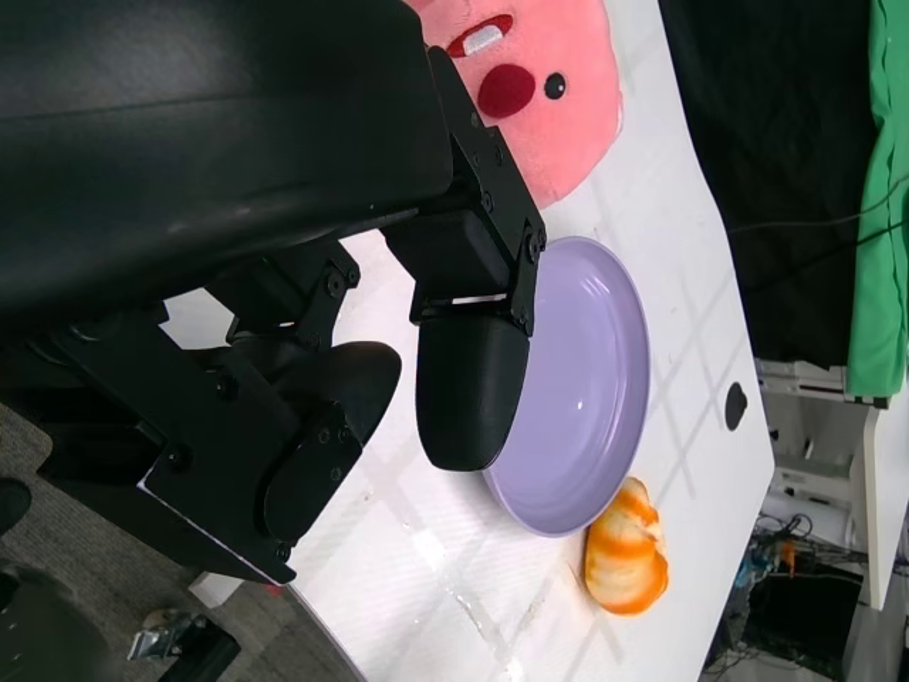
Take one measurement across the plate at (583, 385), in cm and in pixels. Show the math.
True size ≈ 20.5 cm
Edges: (541, 535), (614, 256)
Size in pixels = sqrt((614 - 541)^2 + (535 - 256)^2) = 288 px
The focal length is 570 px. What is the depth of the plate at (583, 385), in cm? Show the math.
Distance = focal length * true size / size in pixels = 570 * 20.5 / 288 = 40.6 cm
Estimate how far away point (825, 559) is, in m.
2.119
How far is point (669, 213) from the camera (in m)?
0.520
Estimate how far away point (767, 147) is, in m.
0.784
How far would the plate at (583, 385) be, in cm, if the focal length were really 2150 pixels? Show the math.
Distance = focal length * true size / size in pixels = 2150 * 20.5 / 288 = 153.0 cm
